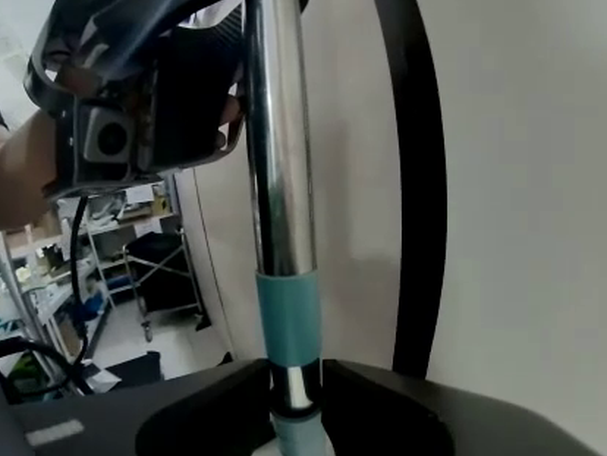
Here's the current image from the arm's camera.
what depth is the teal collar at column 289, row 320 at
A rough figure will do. 0.09 meters
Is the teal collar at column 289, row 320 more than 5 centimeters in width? no
